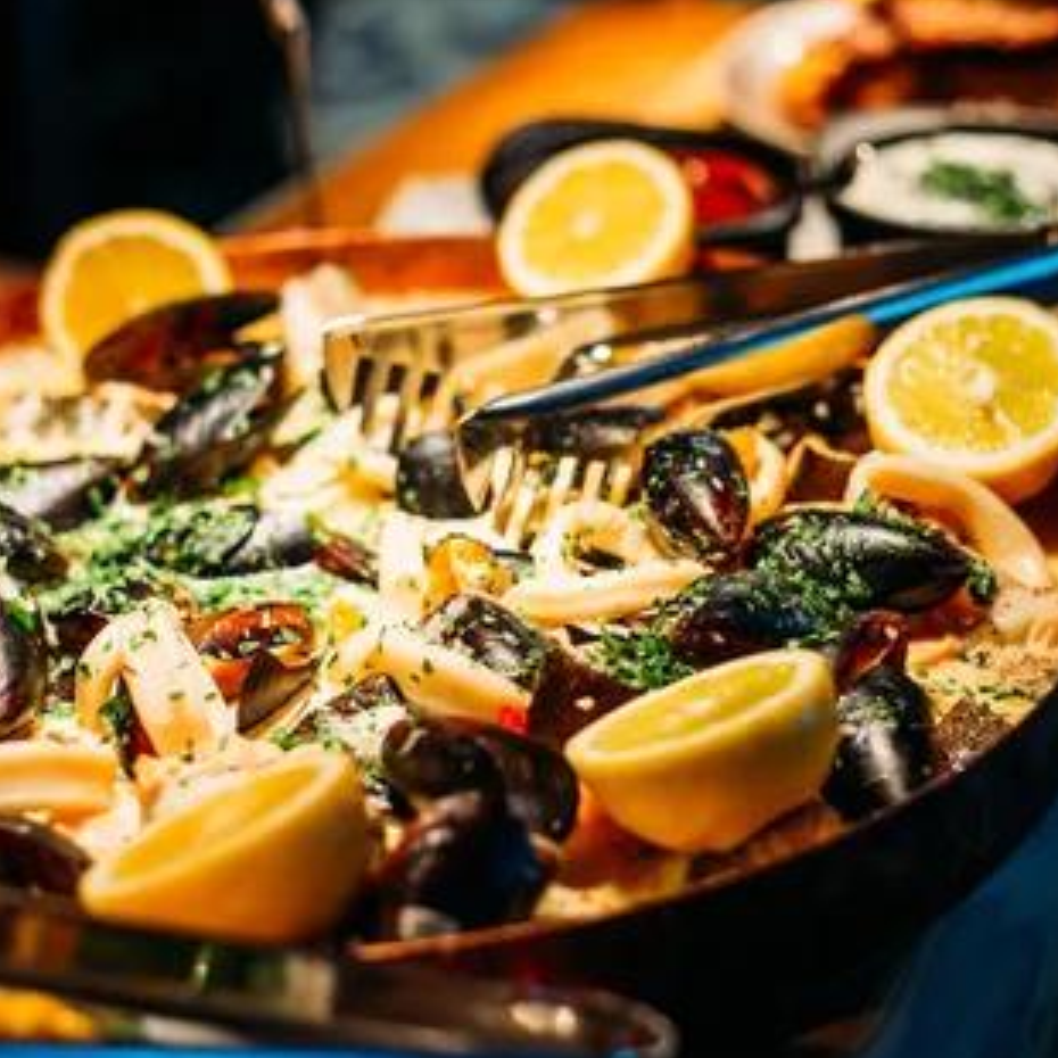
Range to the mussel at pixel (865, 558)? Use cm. 87.3
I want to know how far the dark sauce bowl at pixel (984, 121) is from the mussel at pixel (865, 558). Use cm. 38.0
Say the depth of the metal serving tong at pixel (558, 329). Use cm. 97.9
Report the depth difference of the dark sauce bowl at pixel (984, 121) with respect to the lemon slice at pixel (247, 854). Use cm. 47.1
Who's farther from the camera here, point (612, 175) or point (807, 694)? point (612, 175)
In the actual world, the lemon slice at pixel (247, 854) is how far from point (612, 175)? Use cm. 40.2
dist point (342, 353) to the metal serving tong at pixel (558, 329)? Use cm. 6.5
